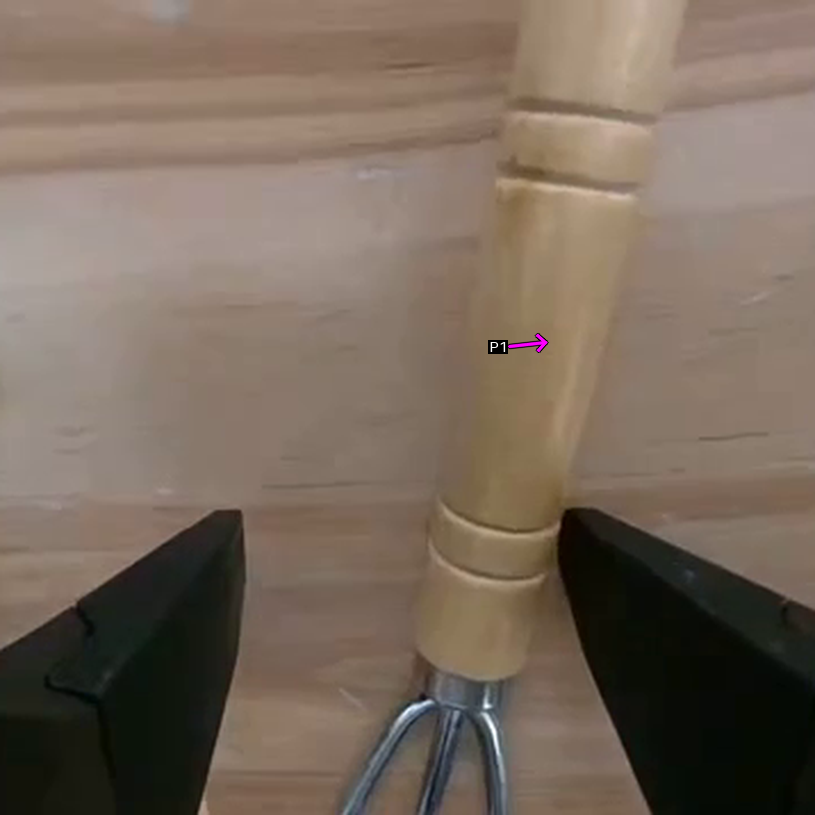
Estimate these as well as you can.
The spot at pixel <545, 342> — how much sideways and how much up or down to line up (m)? 0.014 m to the right; 0.031 m up
